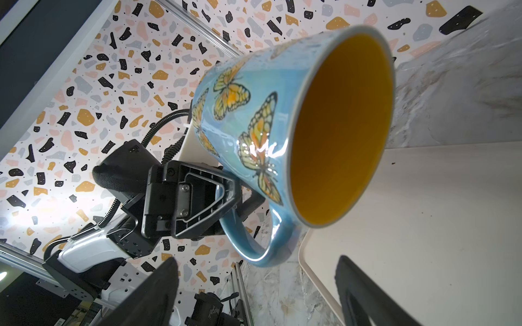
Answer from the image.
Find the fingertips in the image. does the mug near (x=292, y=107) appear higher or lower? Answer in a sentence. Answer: In the image, the mug near (x=292, y=107) appears higher than the fingertips.
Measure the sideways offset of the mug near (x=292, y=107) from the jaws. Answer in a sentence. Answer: To be in line with the mug near (x=292, y=107), the fingertips should slide 1.1 cm to the right.
